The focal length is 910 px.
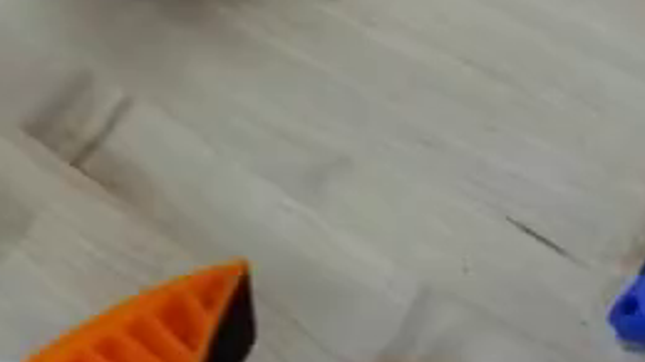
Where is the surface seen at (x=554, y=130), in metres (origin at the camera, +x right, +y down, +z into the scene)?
(0.105, -0.023, 0.405)

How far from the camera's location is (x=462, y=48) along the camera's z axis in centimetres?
43.9

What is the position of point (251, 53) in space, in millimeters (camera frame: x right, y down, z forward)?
(-34, -64, 470)

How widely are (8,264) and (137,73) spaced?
0.375 ft

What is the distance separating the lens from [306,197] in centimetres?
42.1

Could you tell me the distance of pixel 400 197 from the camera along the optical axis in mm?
409

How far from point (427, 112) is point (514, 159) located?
0.049 meters

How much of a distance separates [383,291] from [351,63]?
0.402ft

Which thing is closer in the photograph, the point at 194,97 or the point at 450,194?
the point at 450,194

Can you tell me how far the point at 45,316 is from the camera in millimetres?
426

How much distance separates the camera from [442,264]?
388 mm

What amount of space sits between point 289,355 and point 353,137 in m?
0.108

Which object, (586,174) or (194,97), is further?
(194,97)

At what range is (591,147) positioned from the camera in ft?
1.300

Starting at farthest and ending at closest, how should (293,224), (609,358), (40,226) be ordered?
1. (40,226)
2. (293,224)
3. (609,358)

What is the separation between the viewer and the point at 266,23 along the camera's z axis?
0.476m

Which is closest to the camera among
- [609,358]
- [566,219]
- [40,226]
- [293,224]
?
[609,358]

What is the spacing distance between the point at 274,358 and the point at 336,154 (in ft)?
0.329

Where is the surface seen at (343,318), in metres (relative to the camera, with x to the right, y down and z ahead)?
(0.009, 0.059, 0.388)

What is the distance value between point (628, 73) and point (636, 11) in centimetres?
3.5

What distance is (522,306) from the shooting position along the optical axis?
1.213 ft

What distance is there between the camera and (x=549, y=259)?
376mm

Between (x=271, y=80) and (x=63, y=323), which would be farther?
(x=271, y=80)
